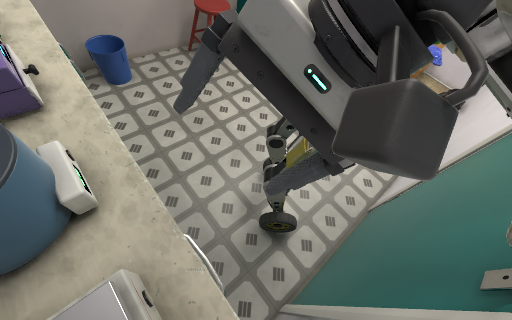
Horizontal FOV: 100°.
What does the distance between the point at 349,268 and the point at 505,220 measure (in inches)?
21.73

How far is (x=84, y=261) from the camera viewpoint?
30.0 centimetres

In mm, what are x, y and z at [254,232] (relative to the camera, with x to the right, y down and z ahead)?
(-9, 421, 1256)

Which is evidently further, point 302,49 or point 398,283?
point 398,283

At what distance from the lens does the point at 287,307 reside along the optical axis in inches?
39.65

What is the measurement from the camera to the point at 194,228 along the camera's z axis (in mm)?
1210

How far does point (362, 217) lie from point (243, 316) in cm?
93.8

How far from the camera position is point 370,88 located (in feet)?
0.218

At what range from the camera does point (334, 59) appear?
0.108 m

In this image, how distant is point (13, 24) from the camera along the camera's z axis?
0.535 metres

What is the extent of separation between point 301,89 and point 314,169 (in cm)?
7.6

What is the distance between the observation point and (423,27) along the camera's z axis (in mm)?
92

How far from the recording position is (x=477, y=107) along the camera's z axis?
1.579 metres

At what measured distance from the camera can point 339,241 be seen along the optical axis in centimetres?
131.6

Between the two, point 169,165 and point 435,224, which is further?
point 169,165

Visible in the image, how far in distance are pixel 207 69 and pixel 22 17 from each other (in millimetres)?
749

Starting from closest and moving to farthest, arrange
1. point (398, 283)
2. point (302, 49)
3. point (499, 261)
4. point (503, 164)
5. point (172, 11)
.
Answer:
point (302, 49) → point (499, 261) → point (398, 283) → point (503, 164) → point (172, 11)

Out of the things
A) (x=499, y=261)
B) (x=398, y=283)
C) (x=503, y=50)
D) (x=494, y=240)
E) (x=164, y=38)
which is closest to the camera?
(x=503, y=50)

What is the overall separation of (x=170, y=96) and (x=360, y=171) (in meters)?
1.591

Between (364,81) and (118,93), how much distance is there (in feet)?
6.378

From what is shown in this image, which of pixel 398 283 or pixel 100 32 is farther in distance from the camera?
pixel 100 32

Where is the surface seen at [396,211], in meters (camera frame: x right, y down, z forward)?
(0.662, 0.243, 1.019)

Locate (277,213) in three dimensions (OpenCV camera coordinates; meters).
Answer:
(0.112, 0.279, 1.127)
